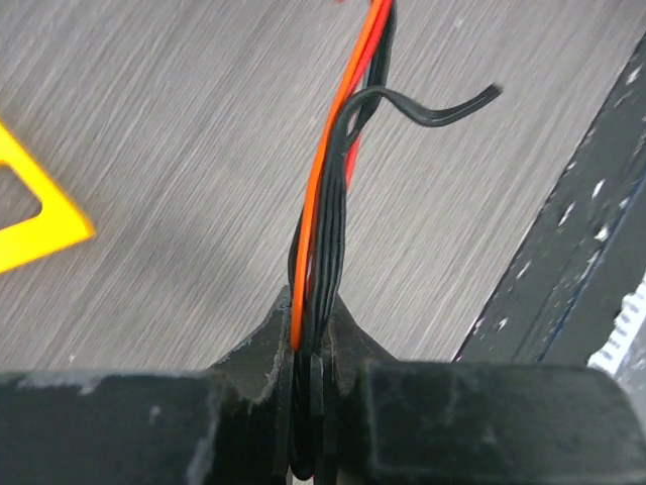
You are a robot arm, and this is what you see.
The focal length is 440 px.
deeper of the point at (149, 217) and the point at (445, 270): the point at (445, 270)
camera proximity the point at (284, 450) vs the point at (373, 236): the point at (284, 450)
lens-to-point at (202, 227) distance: 268 mm
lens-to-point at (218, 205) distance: 270 mm
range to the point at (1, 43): 239 mm
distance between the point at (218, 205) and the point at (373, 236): 104 mm
